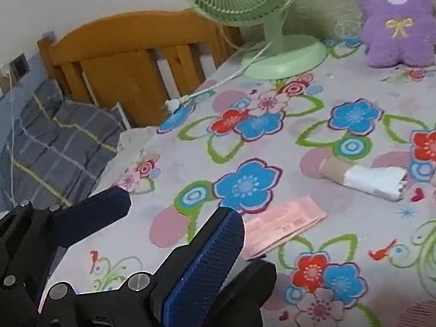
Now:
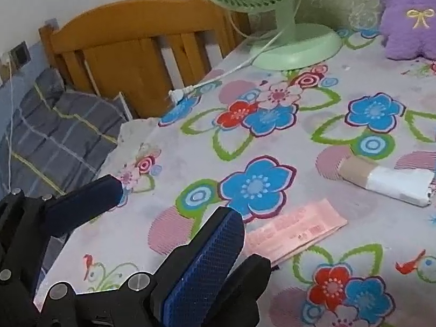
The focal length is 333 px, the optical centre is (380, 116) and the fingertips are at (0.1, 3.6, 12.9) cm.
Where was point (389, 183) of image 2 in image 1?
[365, 180]
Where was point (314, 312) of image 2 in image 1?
[296, 293]
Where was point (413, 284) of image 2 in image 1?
[384, 269]
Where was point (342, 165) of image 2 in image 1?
[323, 165]
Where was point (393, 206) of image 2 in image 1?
[368, 200]
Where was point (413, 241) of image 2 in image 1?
[385, 231]
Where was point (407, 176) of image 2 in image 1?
[381, 174]
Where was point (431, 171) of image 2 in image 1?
[403, 169]
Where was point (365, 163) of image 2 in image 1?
[344, 163]
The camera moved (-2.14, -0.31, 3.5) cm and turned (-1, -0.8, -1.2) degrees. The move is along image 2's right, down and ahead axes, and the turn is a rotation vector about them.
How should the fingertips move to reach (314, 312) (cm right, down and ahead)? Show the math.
In image 1: (296, 293)
Lens distortion: too large to triangulate
Depth by eye ≈ 22.1 cm
Right of the camera ≈ -5.1 cm
Down from the camera ≈ 15.0 cm
From the fingertips = (right, down, depth) − fingertips = (-5.1, 15.0, 22.1) − (0.1, 3.6, 12.9) = (-5.2, 11.4, 9.2) cm
If I closed now, would that point be between the fingertips? no
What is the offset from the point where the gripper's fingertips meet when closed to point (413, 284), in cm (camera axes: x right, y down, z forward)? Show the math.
In image 1: (384, 269)
Lens distortion: too large to triangulate
Depth by eye ≈ 23.8 cm
Right of the camera ≈ 2.6 cm
Down from the camera ≈ 13.2 cm
From the fingertips = (right, down, depth) − fingertips = (2.6, 13.2, 23.8) − (0.1, 3.6, 12.9) = (2.5, 9.6, 10.9) cm
If I closed now, would that point be between the fingertips? no
